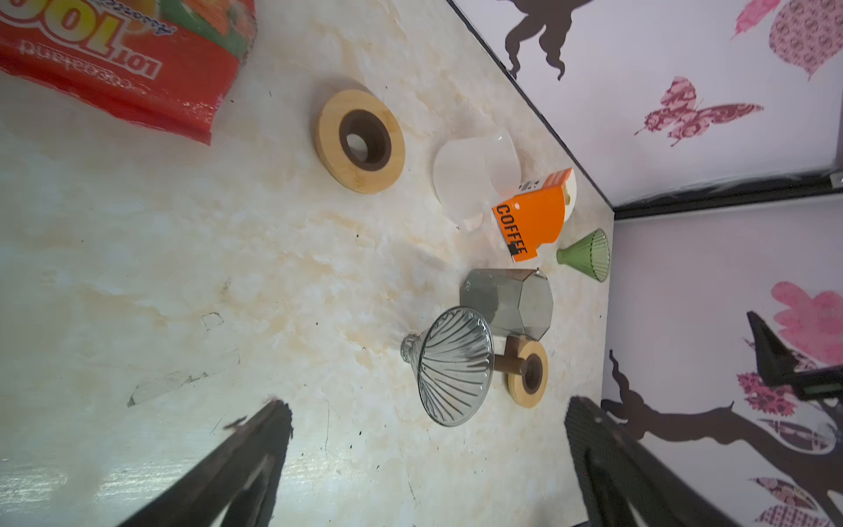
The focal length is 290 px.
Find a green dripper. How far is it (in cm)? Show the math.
Location: (586, 255)
Endpoints: (578, 241), (599, 281)
Apparent span = sqrt((599 - 578)^2 + (281 - 241)^2) = 45 px
True span ≈ 8.1 cm
Depth = focal length * true span / apparent span = 290 * 8.1 / 45 = 52.2 cm
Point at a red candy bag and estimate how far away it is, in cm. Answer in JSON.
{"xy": [147, 59], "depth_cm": 19.0}
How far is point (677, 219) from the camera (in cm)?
78.3
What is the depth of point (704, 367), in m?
0.651
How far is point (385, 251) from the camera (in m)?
0.348
